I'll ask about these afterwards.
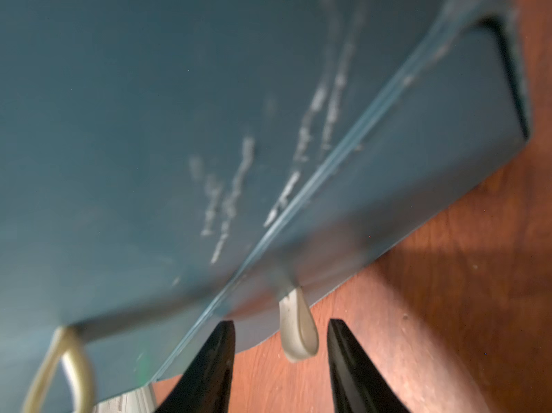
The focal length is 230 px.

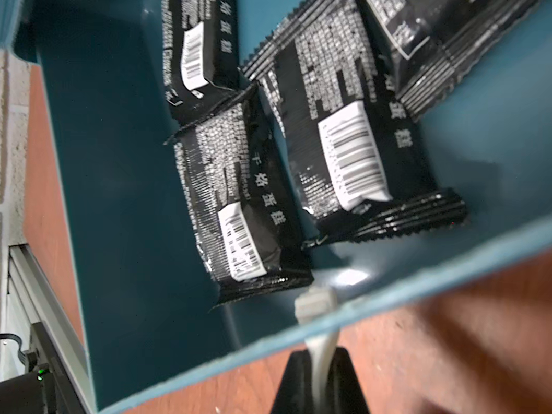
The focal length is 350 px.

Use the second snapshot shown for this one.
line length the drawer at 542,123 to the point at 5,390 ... 19.4 inches
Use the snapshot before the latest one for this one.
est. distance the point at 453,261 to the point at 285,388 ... 5.0 inches
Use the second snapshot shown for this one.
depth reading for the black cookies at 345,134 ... 3.7 inches
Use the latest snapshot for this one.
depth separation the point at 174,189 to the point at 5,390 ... 8.9 inches
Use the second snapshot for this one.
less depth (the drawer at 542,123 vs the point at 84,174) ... The drawer at 542,123
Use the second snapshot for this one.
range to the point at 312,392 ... 3.1 inches
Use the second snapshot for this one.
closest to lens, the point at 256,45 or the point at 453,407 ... The point at 453,407
